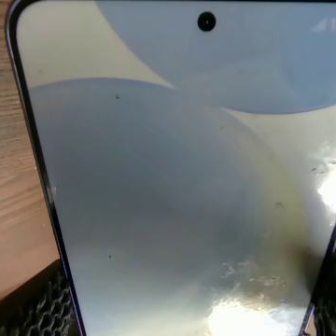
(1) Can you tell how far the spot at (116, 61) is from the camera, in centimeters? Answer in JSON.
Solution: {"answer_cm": 6.2}
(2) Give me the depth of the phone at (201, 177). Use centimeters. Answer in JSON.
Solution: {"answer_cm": 7.2}
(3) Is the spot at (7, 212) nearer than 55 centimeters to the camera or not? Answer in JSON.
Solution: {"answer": true}
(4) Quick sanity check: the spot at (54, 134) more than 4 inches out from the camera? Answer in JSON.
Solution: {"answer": false}
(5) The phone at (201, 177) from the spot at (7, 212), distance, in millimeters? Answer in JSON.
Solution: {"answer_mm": 242}
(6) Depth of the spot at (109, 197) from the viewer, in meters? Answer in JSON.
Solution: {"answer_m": 0.076}
